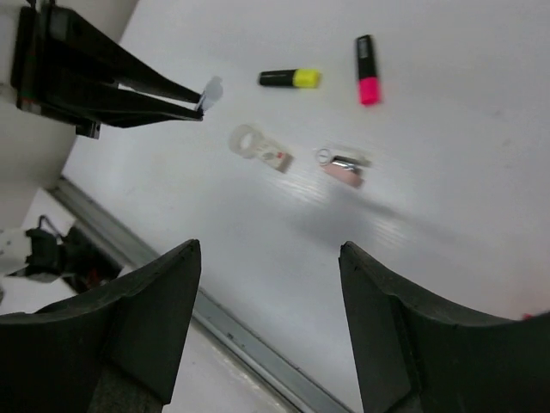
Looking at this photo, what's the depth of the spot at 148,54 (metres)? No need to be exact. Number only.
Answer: 0.74
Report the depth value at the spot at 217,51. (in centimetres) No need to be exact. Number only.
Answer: 64
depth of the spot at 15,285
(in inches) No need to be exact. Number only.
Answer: 32
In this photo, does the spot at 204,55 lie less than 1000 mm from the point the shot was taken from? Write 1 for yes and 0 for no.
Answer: 1
